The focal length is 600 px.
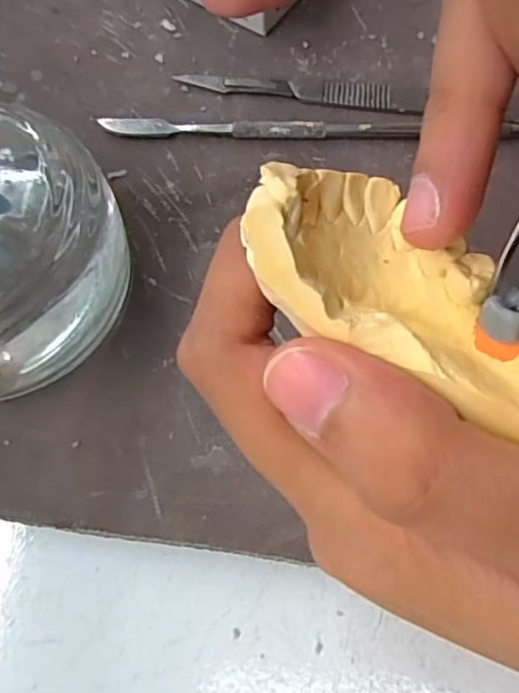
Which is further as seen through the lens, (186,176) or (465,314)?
(186,176)

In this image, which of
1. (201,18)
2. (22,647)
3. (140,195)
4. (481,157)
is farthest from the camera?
(201,18)

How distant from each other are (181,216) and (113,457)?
0.244ft

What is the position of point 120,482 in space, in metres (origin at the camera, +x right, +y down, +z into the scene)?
(-0.035, 0.034, 0.161)

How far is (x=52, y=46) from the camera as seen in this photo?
0.208m

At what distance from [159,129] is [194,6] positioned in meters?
0.059

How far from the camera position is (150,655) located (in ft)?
0.503

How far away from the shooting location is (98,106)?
0.200m

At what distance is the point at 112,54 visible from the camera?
20.7 cm

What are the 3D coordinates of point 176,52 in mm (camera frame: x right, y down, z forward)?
(-30, -106, 206)

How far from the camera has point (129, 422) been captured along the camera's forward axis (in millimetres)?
168

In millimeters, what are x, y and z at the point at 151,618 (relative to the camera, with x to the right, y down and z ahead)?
(-26, 65, 156)

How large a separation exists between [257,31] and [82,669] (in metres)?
0.202

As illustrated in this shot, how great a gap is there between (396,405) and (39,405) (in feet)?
0.379

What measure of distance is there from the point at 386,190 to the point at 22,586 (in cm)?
13.1

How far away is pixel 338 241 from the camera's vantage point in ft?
0.324

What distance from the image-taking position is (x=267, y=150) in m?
0.193

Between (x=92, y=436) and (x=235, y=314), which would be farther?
(x=92, y=436)

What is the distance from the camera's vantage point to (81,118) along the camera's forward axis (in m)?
0.199

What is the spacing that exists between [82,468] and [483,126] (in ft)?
0.418

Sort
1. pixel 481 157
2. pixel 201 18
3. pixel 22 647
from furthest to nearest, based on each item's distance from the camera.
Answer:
pixel 201 18 > pixel 22 647 > pixel 481 157

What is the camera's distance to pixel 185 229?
0.606ft

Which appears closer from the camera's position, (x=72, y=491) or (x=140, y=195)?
(x=72, y=491)
